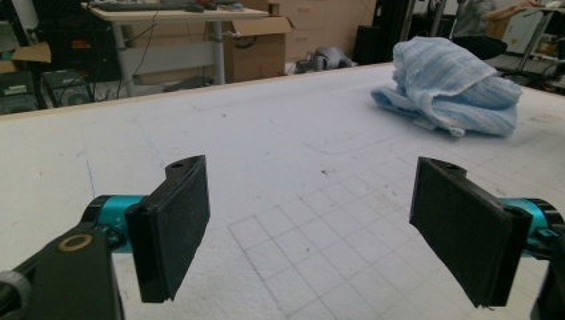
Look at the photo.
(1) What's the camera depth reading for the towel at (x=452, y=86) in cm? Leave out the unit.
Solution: 32.6
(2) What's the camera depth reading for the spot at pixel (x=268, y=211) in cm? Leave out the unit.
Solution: 20.7
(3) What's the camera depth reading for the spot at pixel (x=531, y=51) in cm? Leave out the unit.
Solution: 298.7
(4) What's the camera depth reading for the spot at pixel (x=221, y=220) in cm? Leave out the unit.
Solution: 19.7
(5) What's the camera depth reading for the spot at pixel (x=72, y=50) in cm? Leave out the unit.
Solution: 212.6
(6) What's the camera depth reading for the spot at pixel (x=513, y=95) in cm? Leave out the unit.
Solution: 32.4
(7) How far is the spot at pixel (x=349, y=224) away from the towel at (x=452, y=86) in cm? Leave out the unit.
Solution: 23.2
